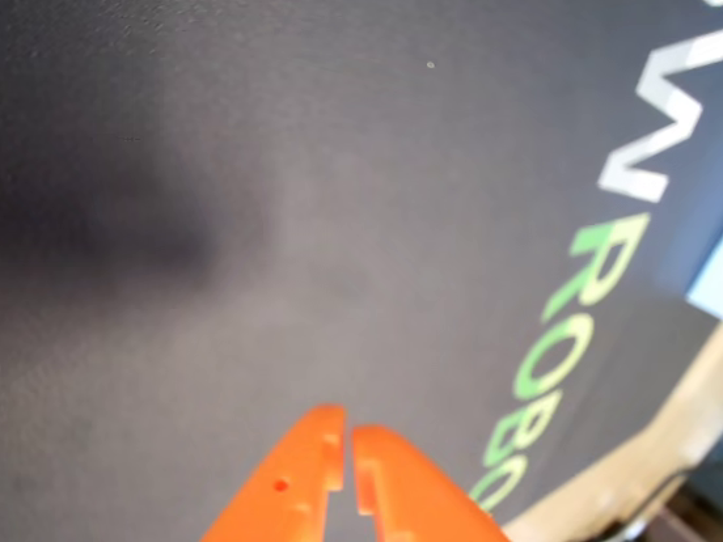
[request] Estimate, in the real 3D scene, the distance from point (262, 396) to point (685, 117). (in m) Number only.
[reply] 0.545
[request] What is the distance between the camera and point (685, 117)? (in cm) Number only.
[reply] 40.1
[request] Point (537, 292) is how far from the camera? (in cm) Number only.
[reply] 38.8
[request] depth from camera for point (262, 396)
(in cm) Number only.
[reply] 24.0
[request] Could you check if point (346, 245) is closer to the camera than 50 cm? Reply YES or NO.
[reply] YES
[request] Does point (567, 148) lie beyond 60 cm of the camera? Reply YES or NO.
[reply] NO
